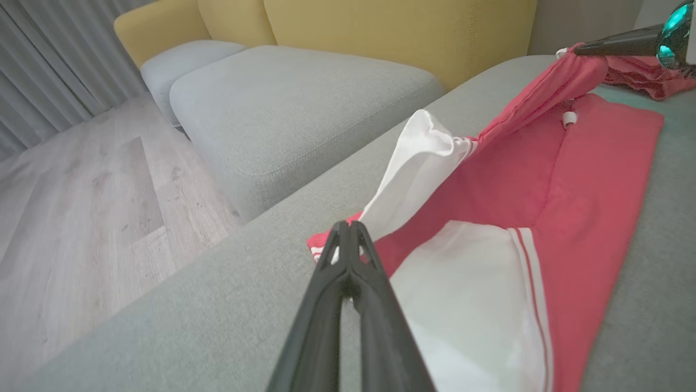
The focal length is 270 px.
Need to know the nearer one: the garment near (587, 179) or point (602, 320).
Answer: Point (602, 320) sits closer.
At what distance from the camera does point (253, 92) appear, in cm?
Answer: Roughly 71.3 cm.
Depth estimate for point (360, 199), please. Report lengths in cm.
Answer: It's 31.6 cm away.
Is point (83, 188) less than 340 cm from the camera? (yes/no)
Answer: yes
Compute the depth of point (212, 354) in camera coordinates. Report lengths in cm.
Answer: It's about 22.2 cm away.
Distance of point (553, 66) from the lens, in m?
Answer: Around 0.298 m.
